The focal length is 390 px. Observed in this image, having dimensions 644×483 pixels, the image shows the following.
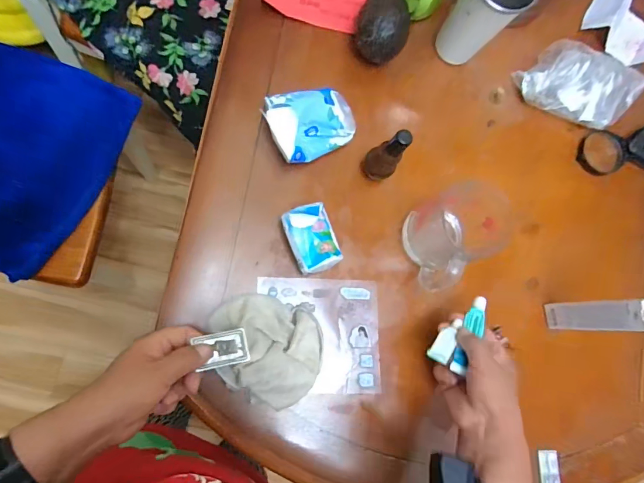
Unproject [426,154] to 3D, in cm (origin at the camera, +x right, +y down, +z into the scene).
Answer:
(13.0, -10.9, 54.0)

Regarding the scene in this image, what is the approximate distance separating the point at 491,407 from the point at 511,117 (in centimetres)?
39.7

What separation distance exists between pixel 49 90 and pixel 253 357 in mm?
655

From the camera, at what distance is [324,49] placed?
1.793ft

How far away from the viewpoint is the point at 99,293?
44.15 inches

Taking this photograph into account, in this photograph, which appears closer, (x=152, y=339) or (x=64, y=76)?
(x=152, y=339)

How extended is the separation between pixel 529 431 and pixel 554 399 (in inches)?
2.21

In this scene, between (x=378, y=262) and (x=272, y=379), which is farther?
(x=378, y=262)

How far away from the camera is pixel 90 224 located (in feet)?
2.42

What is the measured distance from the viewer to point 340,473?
434 mm

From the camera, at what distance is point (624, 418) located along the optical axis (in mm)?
529

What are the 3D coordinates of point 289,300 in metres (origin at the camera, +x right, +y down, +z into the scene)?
(-0.042, 0.073, 0.465)

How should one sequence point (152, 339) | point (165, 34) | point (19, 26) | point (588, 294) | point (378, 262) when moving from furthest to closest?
1. point (19, 26)
2. point (165, 34)
3. point (588, 294)
4. point (378, 262)
5. point (152, 339)

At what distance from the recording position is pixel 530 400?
1.743 feet

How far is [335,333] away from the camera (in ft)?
1.54

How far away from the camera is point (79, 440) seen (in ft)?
0.86

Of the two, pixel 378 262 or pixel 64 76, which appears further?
pixel 64 76

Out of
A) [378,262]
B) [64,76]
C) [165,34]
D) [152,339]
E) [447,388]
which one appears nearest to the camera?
[152,339]

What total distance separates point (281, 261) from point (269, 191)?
9.0cm

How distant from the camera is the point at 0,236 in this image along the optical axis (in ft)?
2.22

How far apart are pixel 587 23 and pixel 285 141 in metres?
0.49

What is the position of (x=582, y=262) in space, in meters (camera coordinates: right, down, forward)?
(0.349, 0.033, 0.576)

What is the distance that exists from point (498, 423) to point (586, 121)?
443 mm
